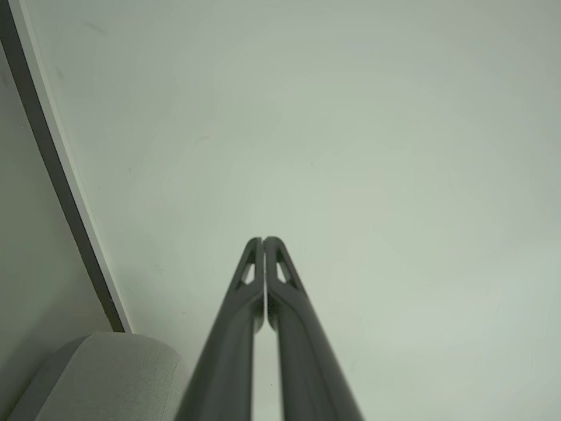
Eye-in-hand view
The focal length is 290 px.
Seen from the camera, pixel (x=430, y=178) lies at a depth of 68.5 cm.
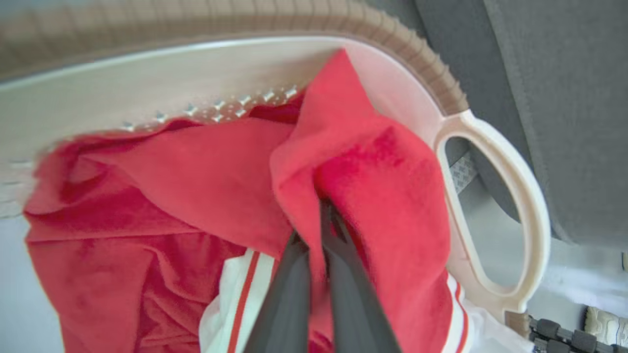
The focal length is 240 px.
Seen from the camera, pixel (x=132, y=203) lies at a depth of 12.9 cm.
